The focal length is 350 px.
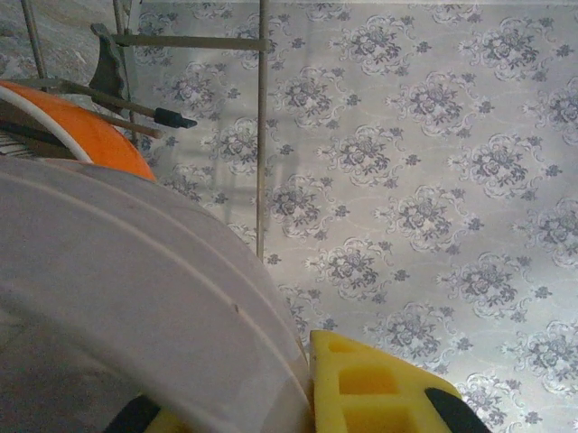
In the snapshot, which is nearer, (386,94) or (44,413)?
(44,413)

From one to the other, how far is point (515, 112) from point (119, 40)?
0.345m

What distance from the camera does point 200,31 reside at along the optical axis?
0.392 metres

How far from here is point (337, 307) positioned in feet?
1.168

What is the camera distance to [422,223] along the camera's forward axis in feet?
1.142

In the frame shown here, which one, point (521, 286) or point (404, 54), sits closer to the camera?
point (521, 286)

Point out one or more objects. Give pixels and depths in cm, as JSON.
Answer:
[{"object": "orange bowl", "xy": [99, 141], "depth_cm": 14.5}, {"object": "lavender-grey bowl", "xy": [118, 298], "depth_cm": 4.8}]

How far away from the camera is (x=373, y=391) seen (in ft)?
0.227

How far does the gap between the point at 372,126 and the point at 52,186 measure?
0.338 metres

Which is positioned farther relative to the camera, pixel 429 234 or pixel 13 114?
pixel 429 234

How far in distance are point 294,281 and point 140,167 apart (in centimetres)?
23.2

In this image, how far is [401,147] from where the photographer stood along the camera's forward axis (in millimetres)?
354

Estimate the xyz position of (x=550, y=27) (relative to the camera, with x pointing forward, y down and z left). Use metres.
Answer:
(0.337, -0.183, -0.251)

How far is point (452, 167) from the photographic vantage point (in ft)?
1.135

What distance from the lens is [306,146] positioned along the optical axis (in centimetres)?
36.9

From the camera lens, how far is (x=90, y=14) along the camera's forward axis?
0.893ft

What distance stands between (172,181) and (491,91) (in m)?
0.341

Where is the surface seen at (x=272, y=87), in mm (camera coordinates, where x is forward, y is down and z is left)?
(378, -139, 19)
